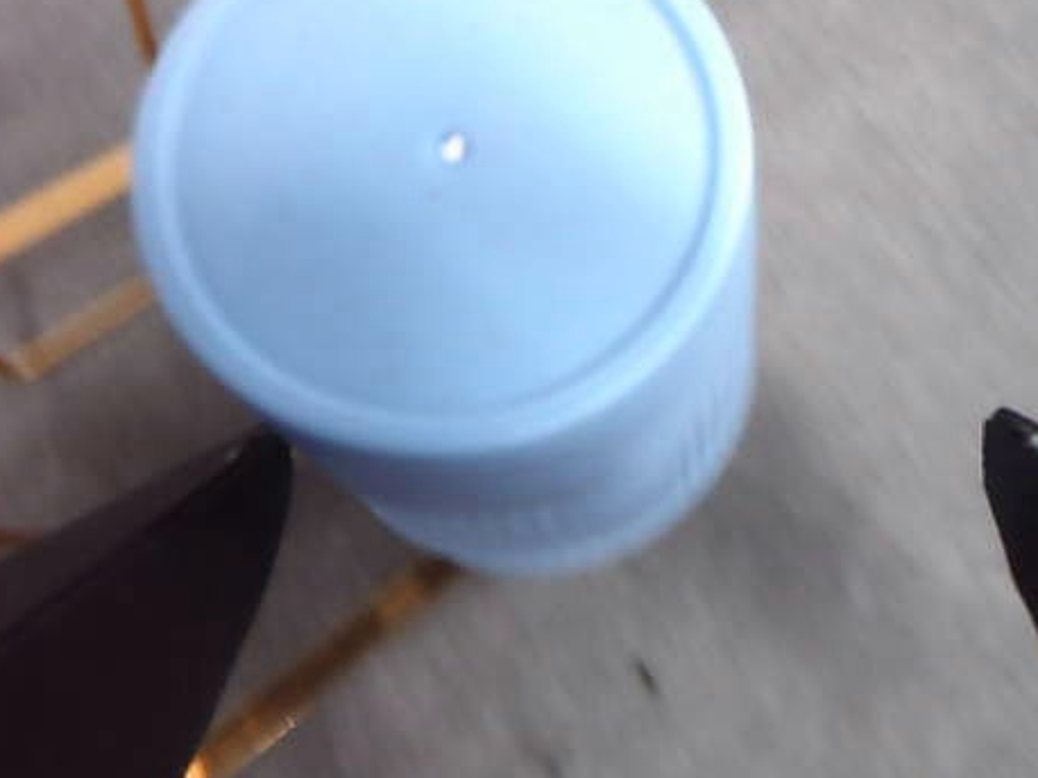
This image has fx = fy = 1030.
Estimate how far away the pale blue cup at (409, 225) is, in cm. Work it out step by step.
Real size ~ 6.0 cm
Endpoints: (137, 225), (753, 225)
Size in the image = 753 - 137 = 616 px
Distance = focal length * real size / size in the image = 1030 * 6.0 / 616 = 10.0 cm
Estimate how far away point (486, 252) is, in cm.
10.0
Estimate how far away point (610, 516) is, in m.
0.14
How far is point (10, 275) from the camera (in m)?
0.24
